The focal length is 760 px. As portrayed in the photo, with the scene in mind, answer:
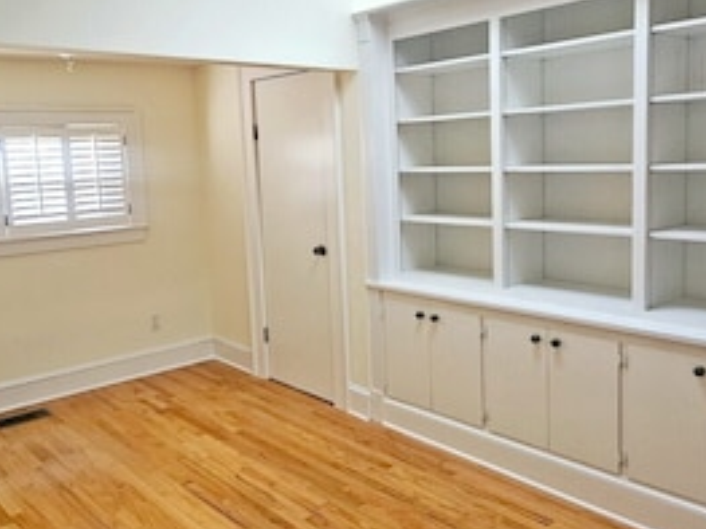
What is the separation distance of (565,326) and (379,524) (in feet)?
3.77

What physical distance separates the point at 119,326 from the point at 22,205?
1044 millimetres

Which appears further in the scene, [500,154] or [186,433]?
[186,433]

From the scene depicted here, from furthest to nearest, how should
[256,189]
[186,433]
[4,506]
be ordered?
1. [256,189]
2. [186,433]
3. [4,506]

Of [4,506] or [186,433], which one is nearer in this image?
[4,506]

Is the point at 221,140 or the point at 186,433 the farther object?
the point at 221,140

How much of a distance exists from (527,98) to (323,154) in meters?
1.27

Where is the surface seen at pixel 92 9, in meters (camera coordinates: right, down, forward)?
(-1.02, -0.99, 3.00)

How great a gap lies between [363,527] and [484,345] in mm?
1048

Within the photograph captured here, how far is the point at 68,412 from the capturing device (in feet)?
15.4

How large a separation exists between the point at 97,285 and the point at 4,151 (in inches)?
41.3

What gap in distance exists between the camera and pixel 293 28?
3724 mm

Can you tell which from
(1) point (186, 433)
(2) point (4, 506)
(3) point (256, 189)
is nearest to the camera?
(2) point (4, 506)

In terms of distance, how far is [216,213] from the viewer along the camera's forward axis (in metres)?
5.63

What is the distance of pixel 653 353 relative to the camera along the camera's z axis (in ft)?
9.67

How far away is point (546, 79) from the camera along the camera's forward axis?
3772 millimetres

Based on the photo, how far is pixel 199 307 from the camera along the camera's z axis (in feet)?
18.8

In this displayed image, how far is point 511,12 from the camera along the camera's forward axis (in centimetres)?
344

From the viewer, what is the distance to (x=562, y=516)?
3.15 m

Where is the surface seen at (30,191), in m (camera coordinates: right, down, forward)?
(-2.05, -0.45, 4.85)

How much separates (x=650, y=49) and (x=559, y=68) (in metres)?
0.75

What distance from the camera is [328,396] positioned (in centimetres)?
467

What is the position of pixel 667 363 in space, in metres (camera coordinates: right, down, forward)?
(1.20, 0.38, 2.91)
